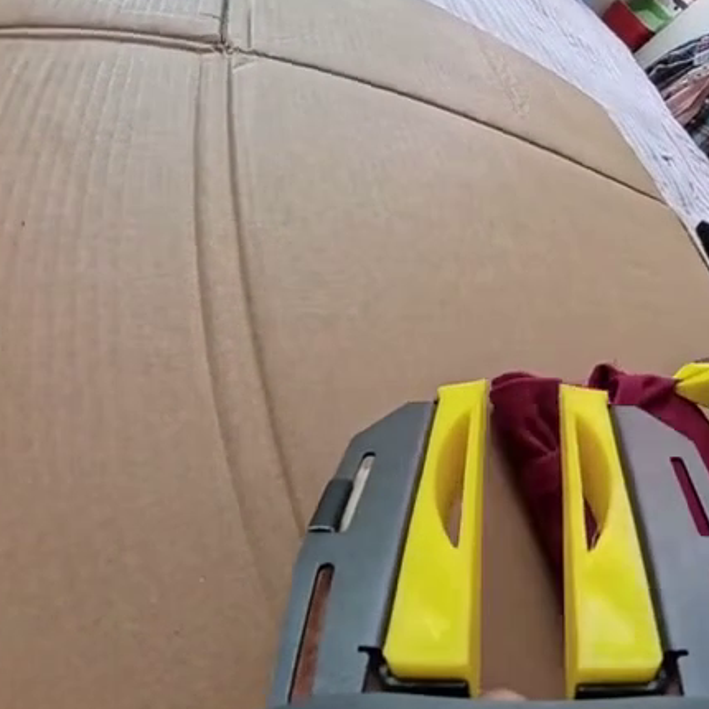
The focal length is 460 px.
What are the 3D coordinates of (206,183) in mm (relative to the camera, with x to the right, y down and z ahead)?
(-120, -130, 353)

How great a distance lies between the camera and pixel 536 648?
24.7 centimetres

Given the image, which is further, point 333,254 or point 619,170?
point 619,170

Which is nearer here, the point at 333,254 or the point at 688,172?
the point at 333,254

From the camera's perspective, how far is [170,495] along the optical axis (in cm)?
24.7

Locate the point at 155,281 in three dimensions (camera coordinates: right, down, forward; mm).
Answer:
(-134, -48, 305)

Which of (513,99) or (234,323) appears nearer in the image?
(234,323)

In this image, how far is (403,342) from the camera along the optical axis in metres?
0.335

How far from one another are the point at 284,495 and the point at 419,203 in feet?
0.941

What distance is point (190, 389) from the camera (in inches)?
10.99

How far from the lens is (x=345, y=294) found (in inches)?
13.46

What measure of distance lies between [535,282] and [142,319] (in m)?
0.341

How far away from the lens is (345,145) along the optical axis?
42.5 cm

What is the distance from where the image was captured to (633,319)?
472mm

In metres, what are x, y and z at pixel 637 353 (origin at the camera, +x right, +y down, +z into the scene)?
(0.302, -0.005, 0.434)

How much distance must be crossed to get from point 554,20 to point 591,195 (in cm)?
127.8

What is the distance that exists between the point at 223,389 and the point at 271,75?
339 mm

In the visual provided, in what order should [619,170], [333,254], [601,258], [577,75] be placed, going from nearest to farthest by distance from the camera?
[333,254]
[601,258]
[619,170]
[577,75]

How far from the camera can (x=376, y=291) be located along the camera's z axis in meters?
0.352

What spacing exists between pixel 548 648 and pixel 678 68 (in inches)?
129.36

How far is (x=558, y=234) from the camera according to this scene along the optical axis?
49.1 cm

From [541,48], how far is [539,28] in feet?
0.823

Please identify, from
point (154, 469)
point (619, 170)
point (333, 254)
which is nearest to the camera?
point (154, 469)
